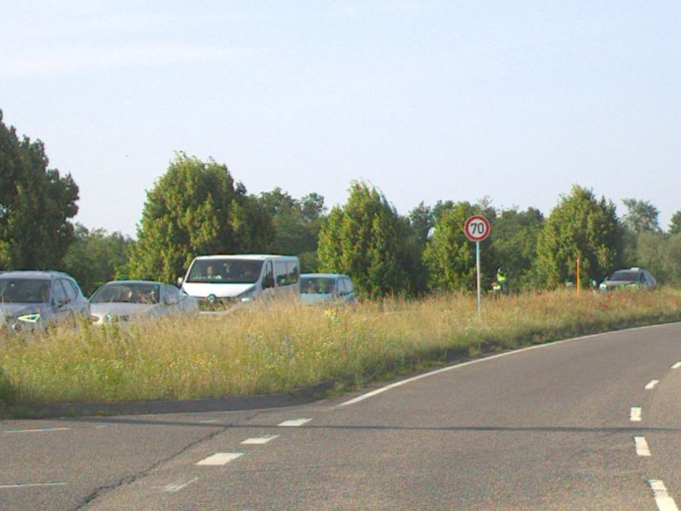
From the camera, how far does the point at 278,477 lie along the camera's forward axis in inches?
835

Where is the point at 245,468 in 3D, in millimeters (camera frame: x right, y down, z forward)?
(-752, 1672, 22235)

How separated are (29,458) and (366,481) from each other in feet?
11.6

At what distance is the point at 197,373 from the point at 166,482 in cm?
1114

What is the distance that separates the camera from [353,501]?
62.6 feet

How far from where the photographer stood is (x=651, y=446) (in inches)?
994

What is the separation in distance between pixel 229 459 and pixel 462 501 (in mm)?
4423

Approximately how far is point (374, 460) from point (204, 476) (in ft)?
7.51

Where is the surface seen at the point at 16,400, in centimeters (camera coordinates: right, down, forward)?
(-332, 148, 2893)

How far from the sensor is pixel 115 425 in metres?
27.6

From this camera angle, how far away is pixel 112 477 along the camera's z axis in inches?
837

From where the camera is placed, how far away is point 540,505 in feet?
62.0

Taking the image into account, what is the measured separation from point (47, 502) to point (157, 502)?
741mm

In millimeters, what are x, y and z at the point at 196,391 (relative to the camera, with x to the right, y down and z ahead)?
(-1592, 1499, 31180)

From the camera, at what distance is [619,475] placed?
2179 centimetres

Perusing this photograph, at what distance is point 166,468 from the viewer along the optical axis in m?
22.3

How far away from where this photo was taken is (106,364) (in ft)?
101

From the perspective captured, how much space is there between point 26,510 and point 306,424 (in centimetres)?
1068
